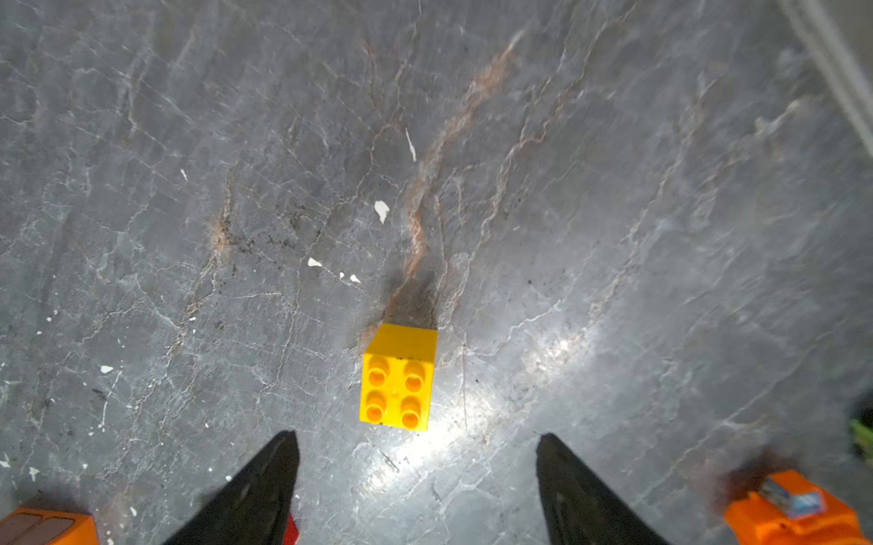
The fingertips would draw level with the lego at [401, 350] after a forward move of 2 inches.
